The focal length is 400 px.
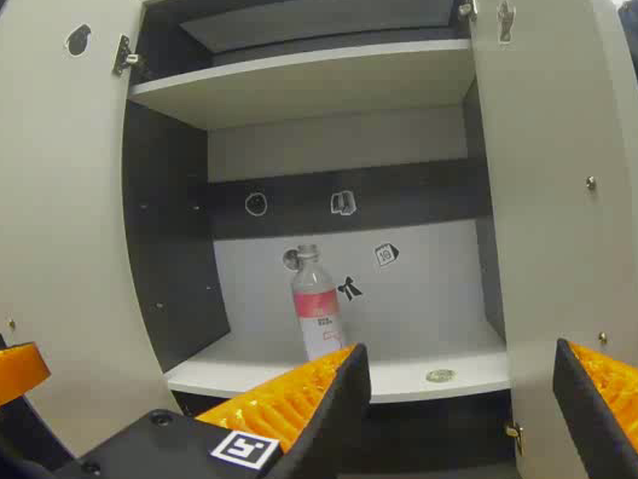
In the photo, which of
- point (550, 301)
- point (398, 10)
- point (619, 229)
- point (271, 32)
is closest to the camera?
point (619, 229)

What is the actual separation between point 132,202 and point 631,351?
59.1 cm

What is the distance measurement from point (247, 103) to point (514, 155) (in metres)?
0.426

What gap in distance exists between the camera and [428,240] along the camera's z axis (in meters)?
0.689

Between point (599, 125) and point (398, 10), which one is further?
point (398, 10)

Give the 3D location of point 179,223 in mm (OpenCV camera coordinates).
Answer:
(-255, -23, 665)

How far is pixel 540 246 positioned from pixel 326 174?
0.500 meters

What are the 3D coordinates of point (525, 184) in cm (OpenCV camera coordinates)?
(16.8, -5.0, 28.1)

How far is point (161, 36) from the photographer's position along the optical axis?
528 millimetres

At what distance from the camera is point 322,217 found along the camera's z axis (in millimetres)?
726

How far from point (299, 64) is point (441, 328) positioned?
22.70 inches

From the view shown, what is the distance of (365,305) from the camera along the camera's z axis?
28.72 inches

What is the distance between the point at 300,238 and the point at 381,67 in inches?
15.97

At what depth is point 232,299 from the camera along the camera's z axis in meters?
0.790

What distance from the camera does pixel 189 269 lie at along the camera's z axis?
684 millimetres

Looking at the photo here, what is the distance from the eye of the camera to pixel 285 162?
73.0 centimetres

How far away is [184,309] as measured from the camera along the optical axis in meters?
0.649

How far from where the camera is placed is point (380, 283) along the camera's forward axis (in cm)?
71.8

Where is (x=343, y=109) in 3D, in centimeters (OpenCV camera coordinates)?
(3.4, -25.3, 63.8)

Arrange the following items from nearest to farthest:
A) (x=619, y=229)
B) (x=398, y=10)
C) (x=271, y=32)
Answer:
(x=619, y=229)
(x=398, y=10)
(x=271, y=32)

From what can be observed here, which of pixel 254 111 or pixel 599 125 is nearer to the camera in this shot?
pixel 599 125

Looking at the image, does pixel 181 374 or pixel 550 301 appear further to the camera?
pixel 181 374

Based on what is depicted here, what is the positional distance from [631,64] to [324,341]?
514mm
